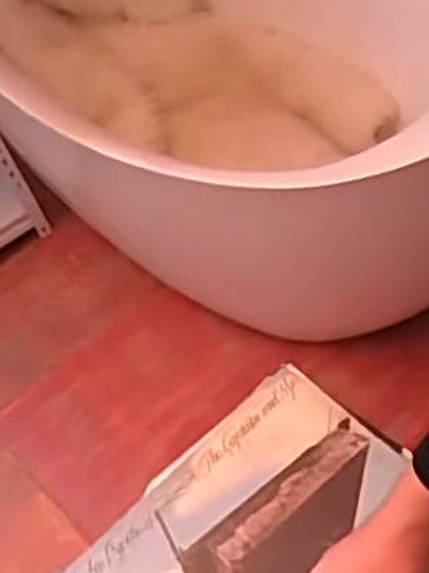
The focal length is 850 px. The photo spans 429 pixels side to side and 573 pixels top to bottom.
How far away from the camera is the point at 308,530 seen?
2.298 feet

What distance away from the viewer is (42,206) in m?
1.960

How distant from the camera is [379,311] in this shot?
1.593 m

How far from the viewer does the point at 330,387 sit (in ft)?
5.669

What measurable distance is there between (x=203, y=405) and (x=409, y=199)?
0.700 metres

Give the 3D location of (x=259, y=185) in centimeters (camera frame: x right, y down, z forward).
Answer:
(6.9, -15.1, 128.2)

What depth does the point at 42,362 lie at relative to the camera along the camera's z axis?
6.052 ft

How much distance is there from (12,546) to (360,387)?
2.441 feet

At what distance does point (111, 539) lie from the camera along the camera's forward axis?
71.5 cm

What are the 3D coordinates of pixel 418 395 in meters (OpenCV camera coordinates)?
(0.417, 0.223, 1.707)

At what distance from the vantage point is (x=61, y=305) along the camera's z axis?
6.252 ft

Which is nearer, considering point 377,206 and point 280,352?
point 377,206

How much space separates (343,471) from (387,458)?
4.1 centimetres

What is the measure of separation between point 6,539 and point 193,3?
46.72 inches

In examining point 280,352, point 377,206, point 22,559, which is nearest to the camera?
point 377,206

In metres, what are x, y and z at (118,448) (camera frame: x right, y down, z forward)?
(-0.194, 0.330, 1.726)

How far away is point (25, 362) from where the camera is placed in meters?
1.844

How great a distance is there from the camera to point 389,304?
1561 mm

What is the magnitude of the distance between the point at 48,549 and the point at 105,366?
1.337ft

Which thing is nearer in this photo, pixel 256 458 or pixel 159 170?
pixel 256 458

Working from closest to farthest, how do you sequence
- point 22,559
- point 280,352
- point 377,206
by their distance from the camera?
1. point 377,206
2. point 22,559
3. point 280,352

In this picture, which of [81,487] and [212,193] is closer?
[212,193]

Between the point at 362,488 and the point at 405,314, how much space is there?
929mm
